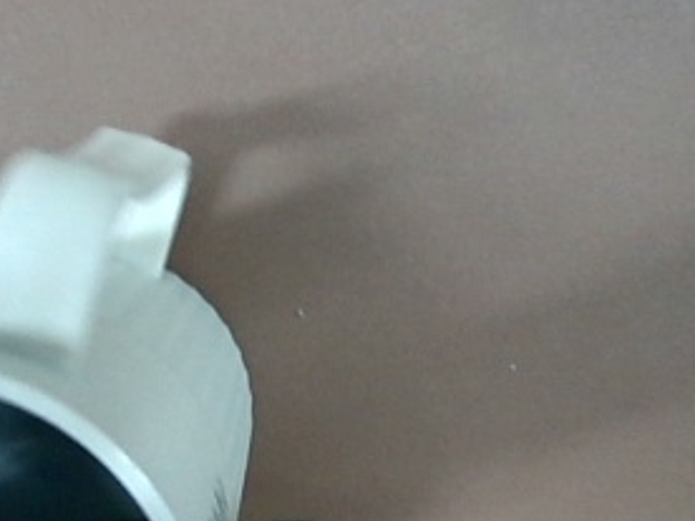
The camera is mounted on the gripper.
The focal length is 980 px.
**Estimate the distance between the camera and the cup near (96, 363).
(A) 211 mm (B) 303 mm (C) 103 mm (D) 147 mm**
D

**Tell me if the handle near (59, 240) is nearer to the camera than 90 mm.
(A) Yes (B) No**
B

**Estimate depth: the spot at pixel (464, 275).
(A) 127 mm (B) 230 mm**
B

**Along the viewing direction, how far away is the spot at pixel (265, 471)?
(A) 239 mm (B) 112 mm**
A

